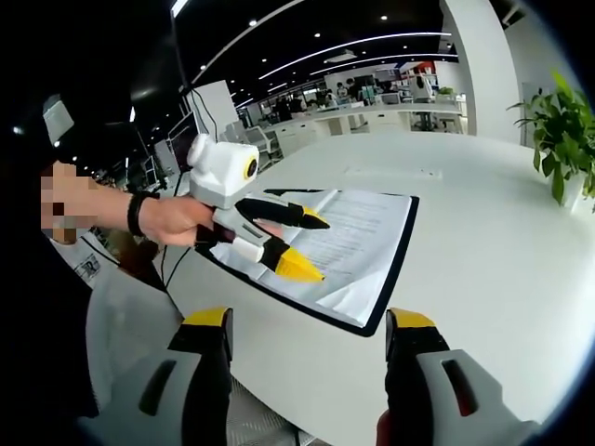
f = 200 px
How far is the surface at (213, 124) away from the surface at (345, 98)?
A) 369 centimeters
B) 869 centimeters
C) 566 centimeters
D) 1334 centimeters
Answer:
A
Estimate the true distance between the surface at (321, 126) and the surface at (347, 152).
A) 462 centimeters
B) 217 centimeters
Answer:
B
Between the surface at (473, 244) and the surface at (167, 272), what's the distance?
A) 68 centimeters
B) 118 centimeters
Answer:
A
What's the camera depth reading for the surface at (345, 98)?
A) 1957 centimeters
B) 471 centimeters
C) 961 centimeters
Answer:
B
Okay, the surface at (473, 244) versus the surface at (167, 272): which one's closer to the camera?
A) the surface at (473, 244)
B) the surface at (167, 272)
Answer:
A
